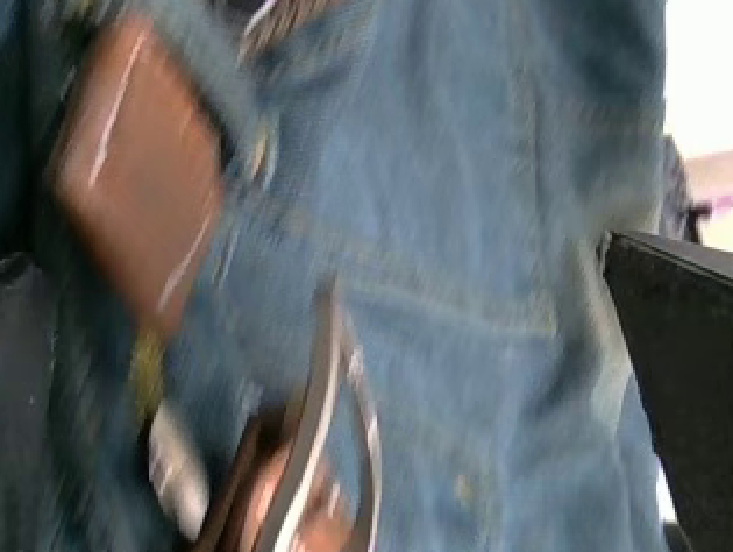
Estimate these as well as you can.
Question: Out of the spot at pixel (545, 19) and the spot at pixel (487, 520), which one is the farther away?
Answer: spot at pixel (545, 19)

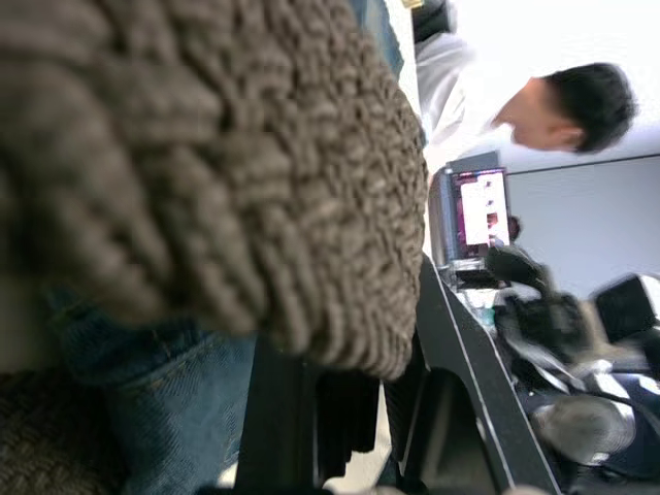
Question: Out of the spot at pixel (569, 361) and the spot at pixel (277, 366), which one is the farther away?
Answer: spot at pixel (569, 361)

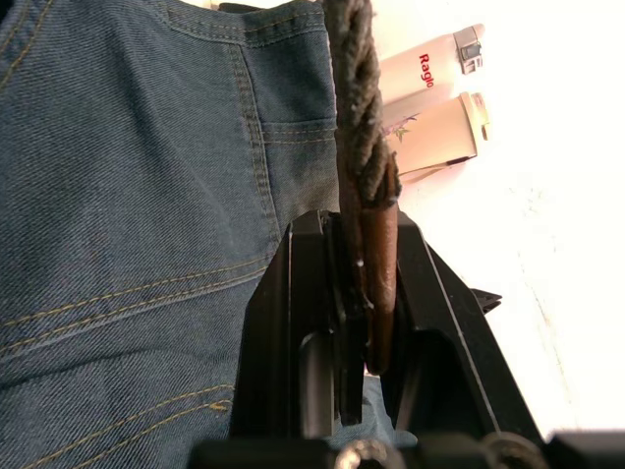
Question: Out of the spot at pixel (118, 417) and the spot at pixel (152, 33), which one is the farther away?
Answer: spot at pixel (152, 33)

